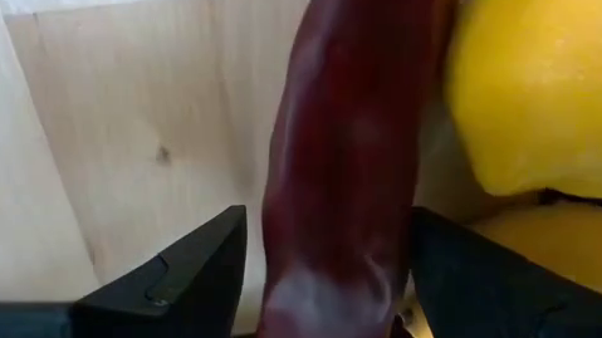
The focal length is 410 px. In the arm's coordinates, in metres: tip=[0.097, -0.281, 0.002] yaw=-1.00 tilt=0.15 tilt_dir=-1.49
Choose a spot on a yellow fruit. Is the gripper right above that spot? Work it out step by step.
Yellow fruit: at (569, 62)
Where the gripper would land: (315, 224)
Offset right in the image ~ 0.034 m
Offset up in the image ~ 0.049 m
Image right, in the arm's axes = (cos(yaw), sin(yaw)) = (cos(-1.00), sin(-1.00)) = (0.540, -0.841)
Image up, in the arm's axes = (-sin(yaw), cos(yaw)) = (0.841, 0.540)
Move = offset right * image right + offset up * image up = 0.034 * (0.540, -0.841) + 0.049 * (0.841, 0.540) = (0.060, -0.002) m
Goal = tip + move = (0.097, -0.281) + (0.060, -0.002) = (0.157, -0.283) m
Length of the move = sqrt(0.060**2 + (-0.002)**2) = 0.060 m
Lined up (within 0.02 m)? 0.060 >= 0.02, so no
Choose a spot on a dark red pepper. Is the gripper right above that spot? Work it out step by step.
Dark red pepper: at (343, 161)
Where the gripper would land: (315, 224)
Offset right in the image ~ 0.001 m
Offset up in the image ~ 0.027 m
Image right, in the arm's axes = (cos(yaw), sin(yaw)) = (cos(-1.00), sin(-1.00)) = (0.540, -0.841)
Image up, in the arm's axes = (-sin(yaw), cos(yaw)) = (0.841, 0.540)
Move = offset right * image right + offset up * image up = 0.001 * (0.540, -0.841) + 0.027 * (0.841, 0.540) = (0.023, 0.014) m
Goal = tip + move = (0.097, -0.281) + (0.023, 0.014) = (0.120, -0.267) m
Length of the move = sqrt(0.023**2 + 0.014**2) = 0.027 m
Lined up (within 0.02 m)? 0.027 >= 0.02, so no
